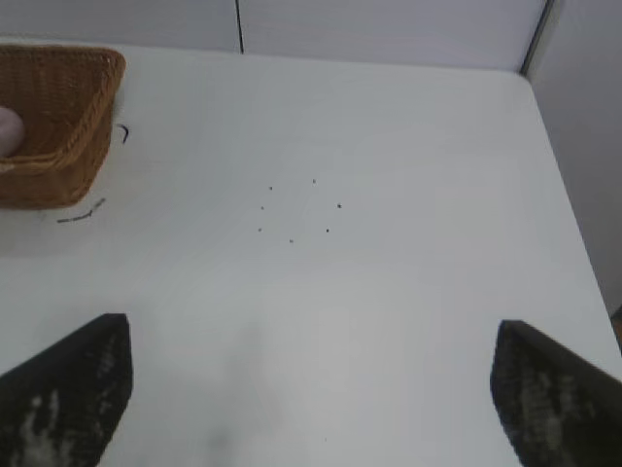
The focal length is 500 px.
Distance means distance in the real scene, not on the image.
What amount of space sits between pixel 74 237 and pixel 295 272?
20.7cm

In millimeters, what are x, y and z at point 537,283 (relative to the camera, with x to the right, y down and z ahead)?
(200, 54, 449)

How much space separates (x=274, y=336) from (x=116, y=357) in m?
0.298

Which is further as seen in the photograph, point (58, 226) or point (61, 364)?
point (58, 226)

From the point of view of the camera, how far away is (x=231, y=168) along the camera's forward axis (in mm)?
532

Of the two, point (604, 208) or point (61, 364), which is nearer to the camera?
point (61, 364)

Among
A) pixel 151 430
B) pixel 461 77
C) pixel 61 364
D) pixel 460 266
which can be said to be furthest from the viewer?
pixel 461 77

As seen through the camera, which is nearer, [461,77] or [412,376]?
[412,376]

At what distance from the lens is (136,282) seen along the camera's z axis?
0.432 metres

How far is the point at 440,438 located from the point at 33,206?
41.6 centimetres

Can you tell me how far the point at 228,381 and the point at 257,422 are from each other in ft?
0.125

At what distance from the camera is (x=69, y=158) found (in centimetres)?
44.3

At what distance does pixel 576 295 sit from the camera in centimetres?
44.3

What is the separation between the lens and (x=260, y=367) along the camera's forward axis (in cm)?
38.4

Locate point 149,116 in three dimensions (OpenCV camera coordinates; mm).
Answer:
(-193, -125, 586)

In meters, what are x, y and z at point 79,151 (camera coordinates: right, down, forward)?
(-0.210, -0.064, 0.450)

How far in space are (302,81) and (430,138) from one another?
0.186 metres

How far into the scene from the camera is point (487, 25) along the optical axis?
25.67 inches

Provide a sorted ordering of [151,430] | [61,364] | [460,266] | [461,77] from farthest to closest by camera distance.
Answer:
[461,77], [460,266], [151,430], [61,364]

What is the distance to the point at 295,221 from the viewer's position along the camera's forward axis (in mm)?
486

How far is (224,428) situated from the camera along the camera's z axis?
0.353 m

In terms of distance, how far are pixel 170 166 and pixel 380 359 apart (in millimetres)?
298

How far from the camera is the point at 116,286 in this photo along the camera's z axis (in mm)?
428
